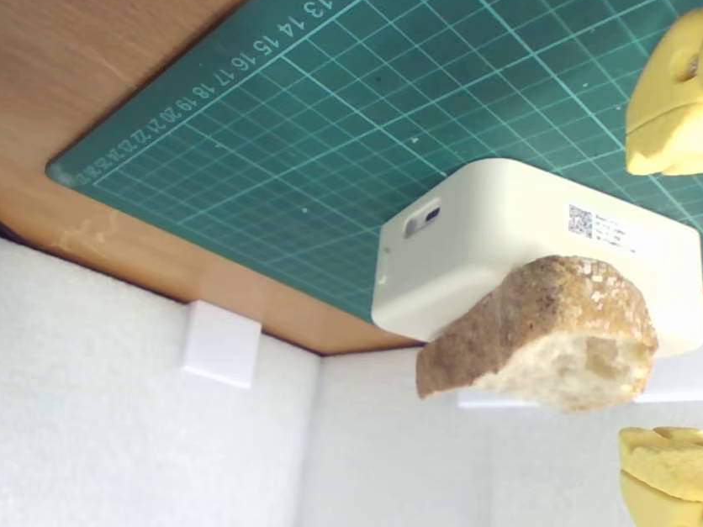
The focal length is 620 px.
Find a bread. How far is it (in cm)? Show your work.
Pixel: (566, 349)
Opposite edges: (453, 321), (657, 342)
Span in pixels = sqrt((657 - 453)**2 + (342 - 321)**2) = 205 px
True span ~ 8.9 cm
Distance from the camera = focal length * true span / span in pixels = 620 * 8.9 / 205 = 26.9 cm
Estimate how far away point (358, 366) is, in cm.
63.9
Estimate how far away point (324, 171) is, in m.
0.329
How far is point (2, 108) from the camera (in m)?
0.329
